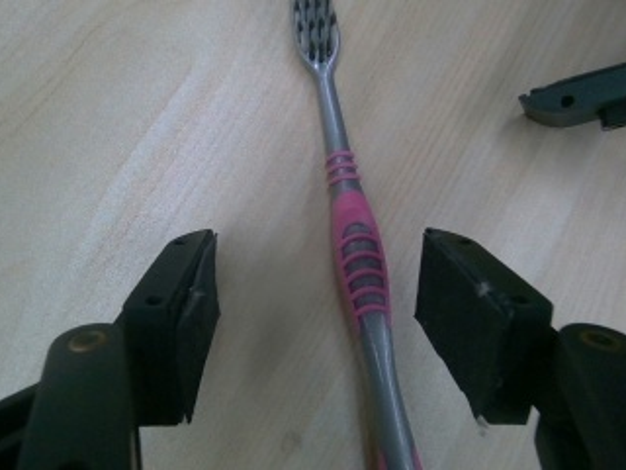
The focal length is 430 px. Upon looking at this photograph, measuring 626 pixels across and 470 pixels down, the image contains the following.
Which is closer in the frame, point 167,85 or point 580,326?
point 580,326

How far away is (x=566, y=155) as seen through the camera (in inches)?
5.73

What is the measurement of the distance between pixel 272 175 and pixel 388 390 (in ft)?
0.22

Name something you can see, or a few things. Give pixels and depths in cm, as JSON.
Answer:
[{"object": "pink handle", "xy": [357, 265], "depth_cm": 11.6}]

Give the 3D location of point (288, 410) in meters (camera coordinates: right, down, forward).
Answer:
(-0.007, 0.050, 0.121)

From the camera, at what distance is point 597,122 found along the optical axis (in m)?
0.15

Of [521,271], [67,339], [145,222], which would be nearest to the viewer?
[67,339]

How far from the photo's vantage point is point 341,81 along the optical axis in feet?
0.43

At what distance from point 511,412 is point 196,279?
61mm

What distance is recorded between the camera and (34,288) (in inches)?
4.25

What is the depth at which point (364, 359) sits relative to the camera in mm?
120

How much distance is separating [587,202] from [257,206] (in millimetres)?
108

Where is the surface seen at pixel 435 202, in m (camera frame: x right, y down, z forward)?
(0.037, -0.010, 0.135)

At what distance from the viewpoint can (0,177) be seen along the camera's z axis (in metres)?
0.11

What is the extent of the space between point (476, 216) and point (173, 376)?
0.11 m

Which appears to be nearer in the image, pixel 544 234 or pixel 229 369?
pixel 229 369

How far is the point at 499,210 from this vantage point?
139mm

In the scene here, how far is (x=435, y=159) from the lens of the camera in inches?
5.34
